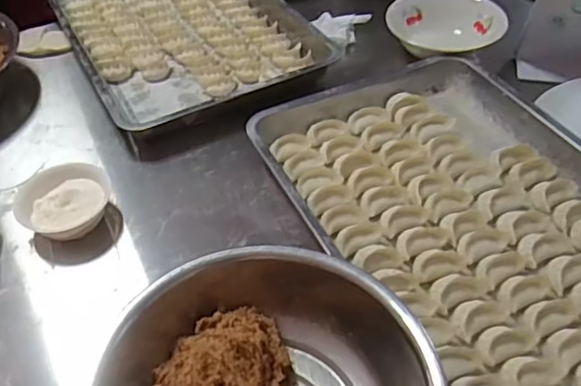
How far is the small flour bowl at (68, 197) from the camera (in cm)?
69.2
